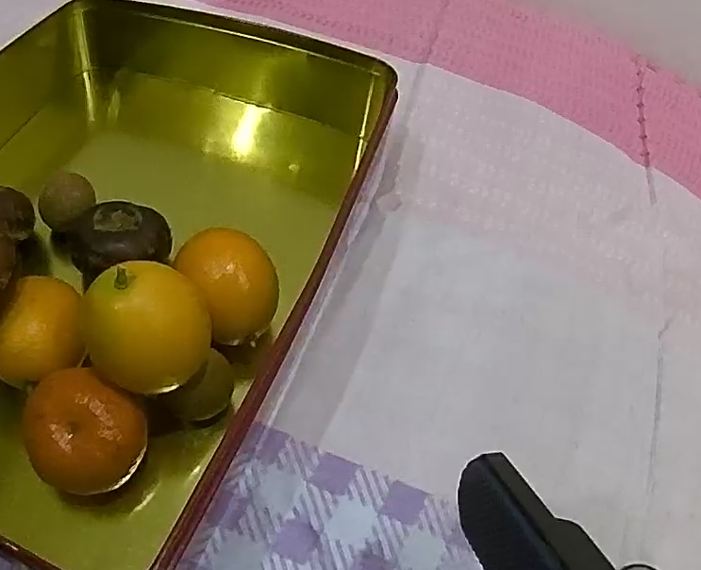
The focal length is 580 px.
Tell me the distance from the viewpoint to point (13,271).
Estimated at 15.7 cm.
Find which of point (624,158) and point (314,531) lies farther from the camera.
That's point (624,158).
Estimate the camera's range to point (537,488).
I'd estimate 19.5 cm.
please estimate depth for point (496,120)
Depth: 31.9 cm.
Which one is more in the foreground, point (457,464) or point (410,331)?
Point (457,464), it seems.
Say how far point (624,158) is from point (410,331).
Close to 20.2 cm.
